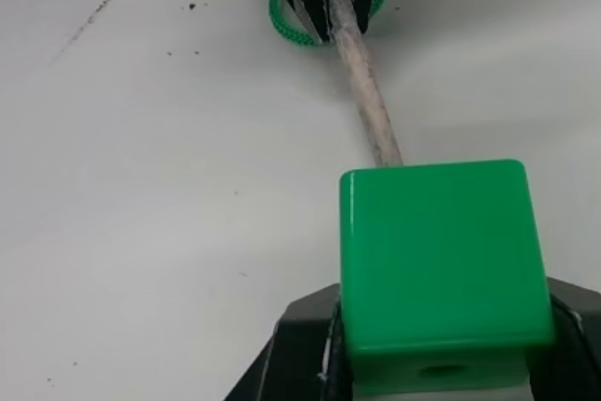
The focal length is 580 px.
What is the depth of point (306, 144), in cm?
12.3
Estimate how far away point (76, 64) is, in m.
0.139
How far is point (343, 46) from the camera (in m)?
0.115
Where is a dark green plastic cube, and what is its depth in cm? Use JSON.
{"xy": [441, 274], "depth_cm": 7.9}
